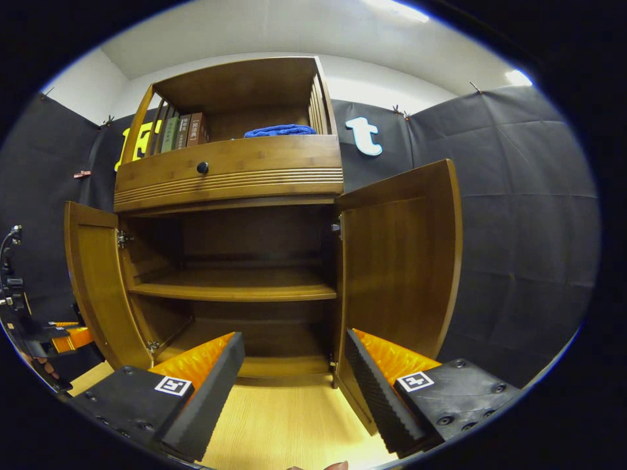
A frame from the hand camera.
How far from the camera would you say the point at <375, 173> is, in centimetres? The camera is 101.3 centimetres from the point at <375, 173>.
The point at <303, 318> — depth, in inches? 33.2 inches from the camera.
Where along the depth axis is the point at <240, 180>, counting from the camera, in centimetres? About 37.7 centimetres from the camera.
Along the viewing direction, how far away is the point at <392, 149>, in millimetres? It's roughly 1047 millimetres from the lens.
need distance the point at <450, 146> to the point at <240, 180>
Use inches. About 41.1 inches.
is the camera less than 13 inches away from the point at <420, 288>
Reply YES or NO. YES.
